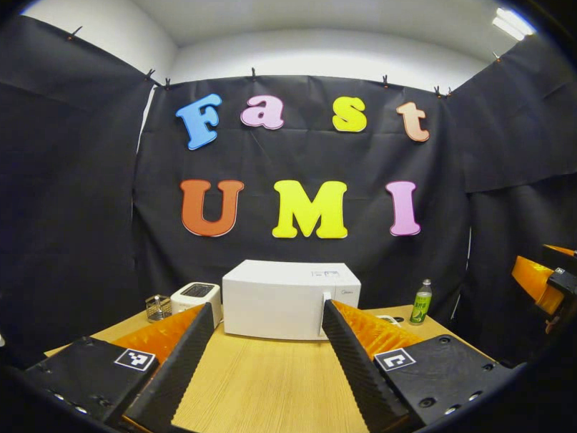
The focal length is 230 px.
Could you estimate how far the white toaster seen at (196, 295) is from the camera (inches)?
25.0 in

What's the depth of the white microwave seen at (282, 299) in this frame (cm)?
60.9 cm

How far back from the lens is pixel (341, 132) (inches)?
41.2 in

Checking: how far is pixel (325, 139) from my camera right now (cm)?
104.6 cm

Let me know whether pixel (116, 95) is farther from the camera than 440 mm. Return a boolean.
True

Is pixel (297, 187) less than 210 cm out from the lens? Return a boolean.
True

